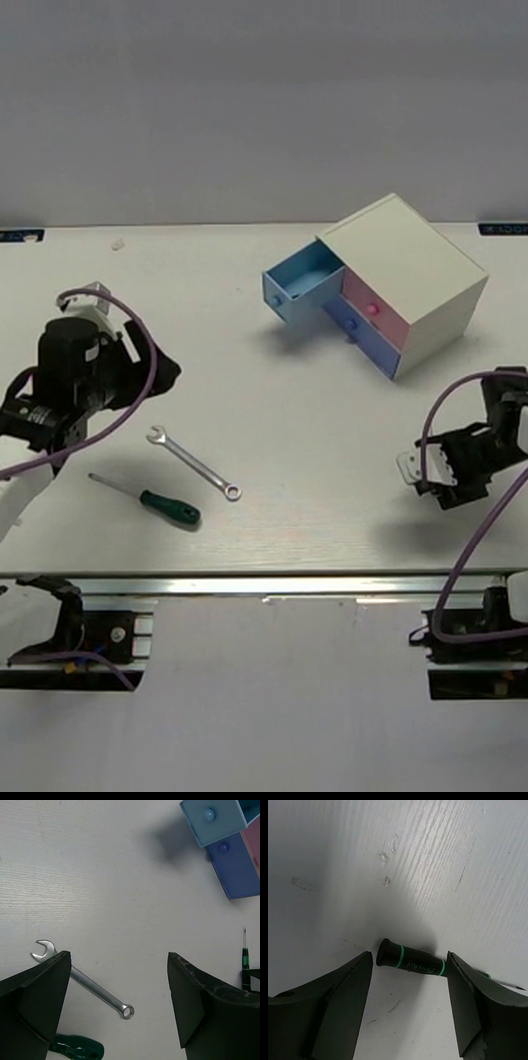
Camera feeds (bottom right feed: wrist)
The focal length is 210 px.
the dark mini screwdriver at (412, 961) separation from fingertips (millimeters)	4
